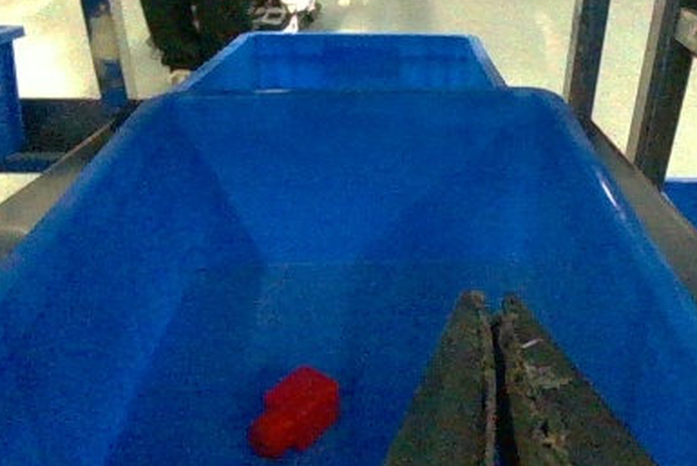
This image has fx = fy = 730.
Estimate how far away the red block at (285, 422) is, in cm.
43.0
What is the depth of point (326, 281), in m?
0.634
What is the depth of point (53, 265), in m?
0.376
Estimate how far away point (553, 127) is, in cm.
56.7
